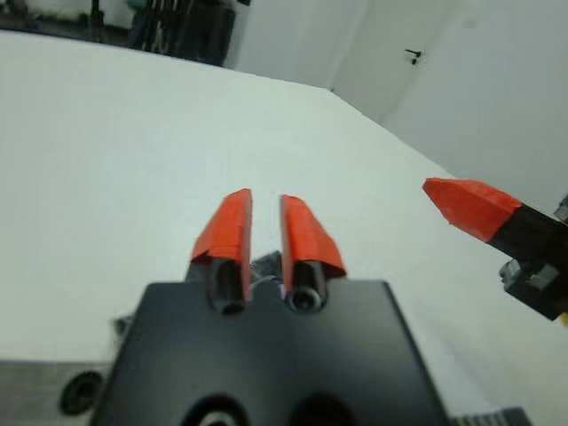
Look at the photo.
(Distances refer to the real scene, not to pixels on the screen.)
I'd like to know the distance between the spot at (264, 56) and the spot at (210, 160).
about 2.60 m
I need to know if the spot at (210, 160) is closer than 0.5 m to the camera. (yes/no)
yes
Looking at this photo, is the spot at (264, 56) or the spot at (442, 375) farther from where the picture was taken?
the spot at (264, 56)
Work out how far the spot at (303, 156) is from the camera's viewpoint.
about 0.44 m
What's the camera's distance to the spot at (71, 56)?
about 0.44 m
Is the spot at (272, 176) less than 0.2 m away from where the picture was taken? (yes/no)
no
Looking at this photo, what's the depth of the spot at (45, 101)?
about 0.32 m
Not the pixel distance, the real one: how far is the spot at (45, 101) from the spot at (303, 156)?
about 0.35 m
